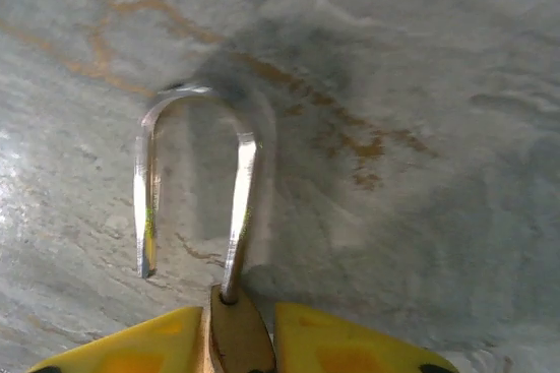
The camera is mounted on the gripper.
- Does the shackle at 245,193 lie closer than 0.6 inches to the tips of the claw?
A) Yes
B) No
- B) No
